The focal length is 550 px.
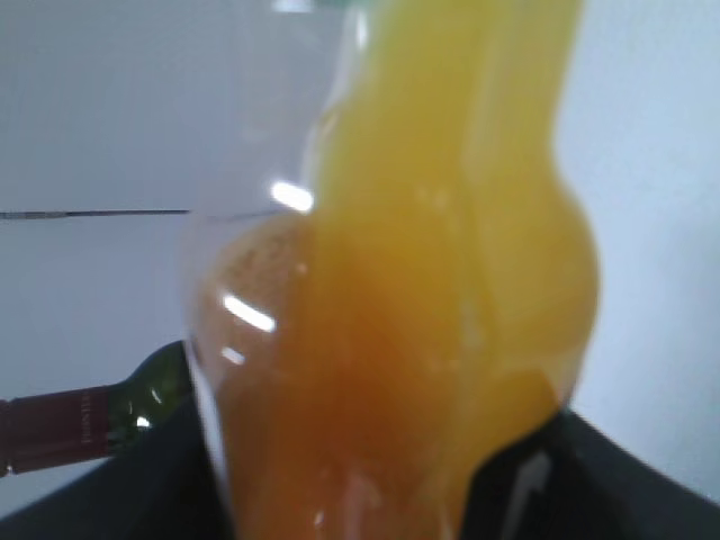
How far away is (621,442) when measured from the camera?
0.642 feet

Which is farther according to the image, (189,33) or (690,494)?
(189,33)

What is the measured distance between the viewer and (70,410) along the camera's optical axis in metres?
0.22

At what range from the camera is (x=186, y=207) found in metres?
0.37

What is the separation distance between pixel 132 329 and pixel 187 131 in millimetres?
136

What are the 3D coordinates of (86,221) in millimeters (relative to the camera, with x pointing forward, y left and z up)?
(342, 171, 20)

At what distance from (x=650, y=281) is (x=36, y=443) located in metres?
0.23

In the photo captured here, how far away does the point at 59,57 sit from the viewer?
31.8 cm

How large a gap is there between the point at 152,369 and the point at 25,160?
175mm

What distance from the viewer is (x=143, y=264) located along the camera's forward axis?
36.4cm

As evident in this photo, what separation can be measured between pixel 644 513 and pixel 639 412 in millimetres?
139

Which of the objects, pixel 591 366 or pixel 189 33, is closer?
pixel 591 366

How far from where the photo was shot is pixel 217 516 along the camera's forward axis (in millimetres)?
92

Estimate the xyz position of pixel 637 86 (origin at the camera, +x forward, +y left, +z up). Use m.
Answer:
(0.189, -0.093, 0.057)

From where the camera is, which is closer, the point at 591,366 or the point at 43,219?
the point at 591,366

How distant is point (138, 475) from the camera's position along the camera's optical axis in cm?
7.5

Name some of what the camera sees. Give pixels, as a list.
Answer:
- bottle (428,315)

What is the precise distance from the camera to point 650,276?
185 mm
